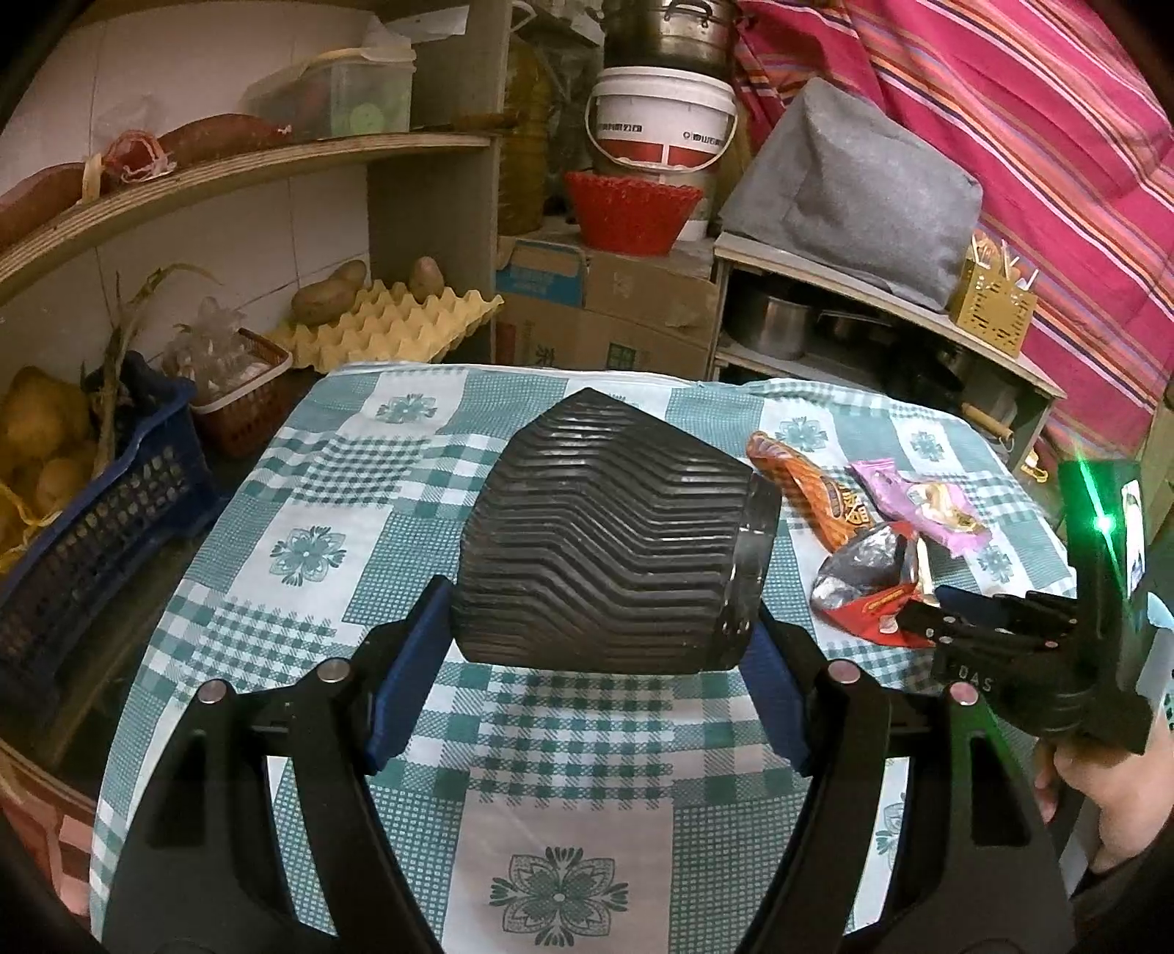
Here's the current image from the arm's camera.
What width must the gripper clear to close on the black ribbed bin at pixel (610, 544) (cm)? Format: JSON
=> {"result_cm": 7.1}
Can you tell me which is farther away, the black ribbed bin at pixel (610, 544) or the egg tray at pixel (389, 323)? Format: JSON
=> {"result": "egg tray"}
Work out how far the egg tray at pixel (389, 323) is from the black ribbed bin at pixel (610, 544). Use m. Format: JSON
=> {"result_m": 0.600}
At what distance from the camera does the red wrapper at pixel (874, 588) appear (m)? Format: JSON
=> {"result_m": 0.211}
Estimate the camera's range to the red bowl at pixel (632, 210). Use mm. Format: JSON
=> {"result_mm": 622}
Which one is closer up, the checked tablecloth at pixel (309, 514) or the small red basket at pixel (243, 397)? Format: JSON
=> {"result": "checked tablecloth"}
